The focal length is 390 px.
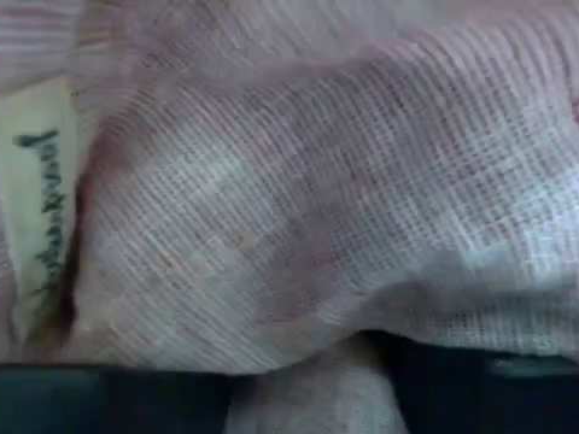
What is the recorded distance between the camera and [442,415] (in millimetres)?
71

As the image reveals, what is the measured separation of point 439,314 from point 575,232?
0.023 meters

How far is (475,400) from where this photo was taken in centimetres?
6.2

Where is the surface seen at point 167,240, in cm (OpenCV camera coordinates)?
(-1.9, 0.4, 5.9)

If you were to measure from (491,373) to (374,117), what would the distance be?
0.042 m

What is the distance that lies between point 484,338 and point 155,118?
63 mm

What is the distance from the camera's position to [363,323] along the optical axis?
2.53 inches

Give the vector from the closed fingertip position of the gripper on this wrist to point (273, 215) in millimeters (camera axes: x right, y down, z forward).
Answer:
(-9, -20, -50)

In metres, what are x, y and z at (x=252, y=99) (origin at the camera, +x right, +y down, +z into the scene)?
(-0.006, -0.018, 0.059)

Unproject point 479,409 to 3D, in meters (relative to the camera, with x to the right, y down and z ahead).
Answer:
(0.029, 0.030, 0.061)

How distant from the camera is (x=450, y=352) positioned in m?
0.068

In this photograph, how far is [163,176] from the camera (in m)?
0.059

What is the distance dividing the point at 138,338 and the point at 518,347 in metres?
0.061

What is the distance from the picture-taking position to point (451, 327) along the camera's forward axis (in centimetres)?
6.4

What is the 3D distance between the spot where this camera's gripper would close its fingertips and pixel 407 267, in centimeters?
5.4

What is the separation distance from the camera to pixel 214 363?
0.205ft

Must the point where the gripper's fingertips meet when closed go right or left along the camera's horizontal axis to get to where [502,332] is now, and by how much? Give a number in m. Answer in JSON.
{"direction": "right", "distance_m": 0.028}

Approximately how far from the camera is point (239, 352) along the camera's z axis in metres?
0.063

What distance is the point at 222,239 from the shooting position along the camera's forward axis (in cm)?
6.0
